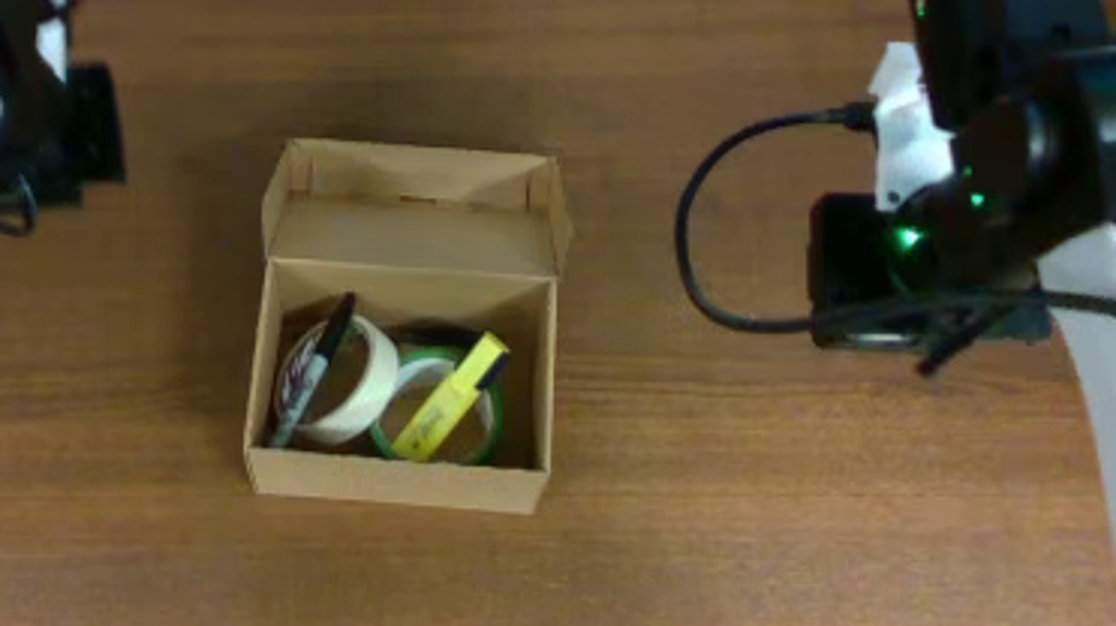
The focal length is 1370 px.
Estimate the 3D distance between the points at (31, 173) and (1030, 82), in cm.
46.6
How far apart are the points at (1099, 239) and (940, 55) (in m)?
0.132
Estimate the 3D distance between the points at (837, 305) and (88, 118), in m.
0.390
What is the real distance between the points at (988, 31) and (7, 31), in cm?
38.7
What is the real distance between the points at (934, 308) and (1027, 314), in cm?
5.7
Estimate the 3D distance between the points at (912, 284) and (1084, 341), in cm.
12.8
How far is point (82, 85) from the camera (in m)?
0.731
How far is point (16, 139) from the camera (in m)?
0.664
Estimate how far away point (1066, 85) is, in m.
0.444
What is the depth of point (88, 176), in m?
0.720
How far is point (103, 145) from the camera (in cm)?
72.4
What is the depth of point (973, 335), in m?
0.609
